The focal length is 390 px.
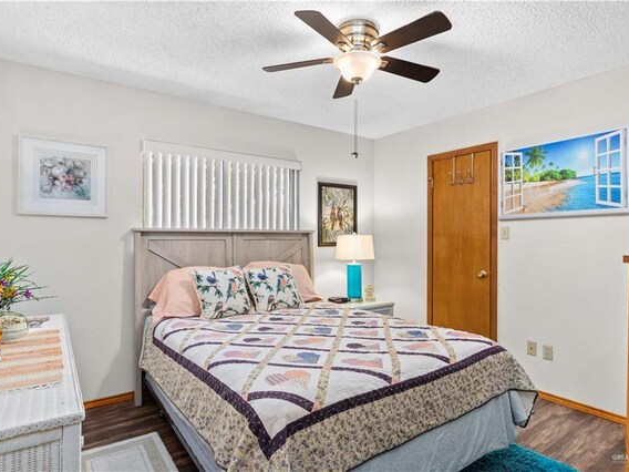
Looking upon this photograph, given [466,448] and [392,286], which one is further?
[392,286]

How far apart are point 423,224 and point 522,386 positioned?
90.1 inches

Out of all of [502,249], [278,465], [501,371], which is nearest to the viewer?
[278,465]

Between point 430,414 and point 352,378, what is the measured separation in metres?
0.44

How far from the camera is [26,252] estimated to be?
9.14 feet

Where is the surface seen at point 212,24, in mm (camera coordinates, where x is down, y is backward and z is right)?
(-1226, -2267, -594)

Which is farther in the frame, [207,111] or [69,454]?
[207,111]

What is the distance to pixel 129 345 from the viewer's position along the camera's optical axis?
3179mm

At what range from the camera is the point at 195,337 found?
2.32 metres

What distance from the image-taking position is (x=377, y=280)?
15.9 ft

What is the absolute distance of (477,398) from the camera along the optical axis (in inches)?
77.9

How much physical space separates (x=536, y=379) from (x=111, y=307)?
3.56 m

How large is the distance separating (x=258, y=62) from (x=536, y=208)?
2544 millimetres

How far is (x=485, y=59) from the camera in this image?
267cm

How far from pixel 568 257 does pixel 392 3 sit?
238cm

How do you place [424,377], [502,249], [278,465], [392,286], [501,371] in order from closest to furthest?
[278,465]
[424,377]
[501,371]
[502,249]
[392,286]

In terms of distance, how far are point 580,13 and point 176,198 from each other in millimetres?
3133

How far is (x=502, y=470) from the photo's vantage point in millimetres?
2103

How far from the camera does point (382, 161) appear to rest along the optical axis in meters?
4.79

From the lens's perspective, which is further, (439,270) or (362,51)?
(439,270)

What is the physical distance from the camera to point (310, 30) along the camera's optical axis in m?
2.29

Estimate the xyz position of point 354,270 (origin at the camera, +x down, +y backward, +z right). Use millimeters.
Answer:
(377, -4188, 439)

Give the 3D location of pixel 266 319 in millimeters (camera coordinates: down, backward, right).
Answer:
(602, -2799, -345)
